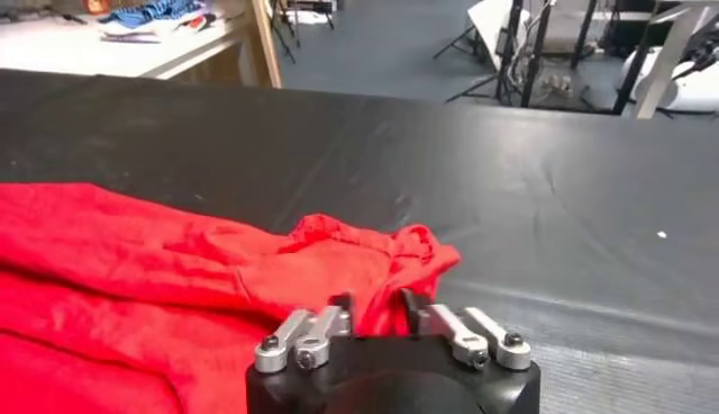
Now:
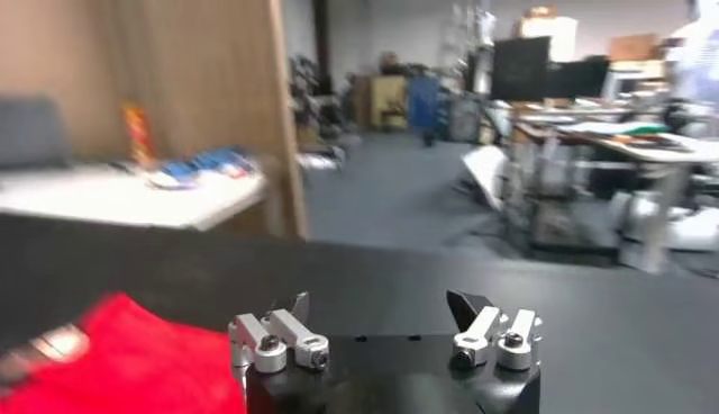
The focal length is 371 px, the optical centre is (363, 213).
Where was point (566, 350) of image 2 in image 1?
[474, 181]
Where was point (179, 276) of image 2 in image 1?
[126, 122]
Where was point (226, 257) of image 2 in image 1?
[175, 104]
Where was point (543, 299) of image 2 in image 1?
[472, 138]
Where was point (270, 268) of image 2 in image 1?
[215, 113]
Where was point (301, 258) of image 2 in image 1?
[248, 104]
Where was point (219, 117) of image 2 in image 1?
out of view
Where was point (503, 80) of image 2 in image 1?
out of view
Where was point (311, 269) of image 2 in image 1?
[256, 114]
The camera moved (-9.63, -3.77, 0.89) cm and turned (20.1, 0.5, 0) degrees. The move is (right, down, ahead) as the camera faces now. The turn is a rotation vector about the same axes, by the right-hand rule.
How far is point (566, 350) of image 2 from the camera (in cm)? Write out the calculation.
Match in image 1: (474, 181)
Lens distortion: small
With the camera's turn undone = (474, 181) rotated by (-20.1, -0.5, 0) degrees = (474, 314)
Parallax in x = 474 - 566 = -92 px
Pixels from centre = 474 - 363 = 111 px
Depth = (focal length * move right - pixels from centre * move ahead) / parallax = (371 * (-9.63) - 111 * 0.89) / (-92) = (-3572.73 - 98.79) / (-92) = -3671.52 / (-92) = 39.9 cm
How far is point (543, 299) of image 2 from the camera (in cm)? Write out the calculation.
Match in image 1: (472, 138)
Lens distortion: small
With the camera's turn undone = (472, 138) rotated by (-20.1, -0.5, 0) degrees = (468, 270)
Parallax in x = 468 - 543 = -75 px
Pixels from centre = 468 - 363 = 105 px
Depth = (focal length * move right - pixels from centre * move ahead) / parallax = (371 * (-9.63) - 105 * 0.89) / (-75) = (-3572.73 - 93.45) / (-75) = -3666.18 / (-75) = 48.9 cm
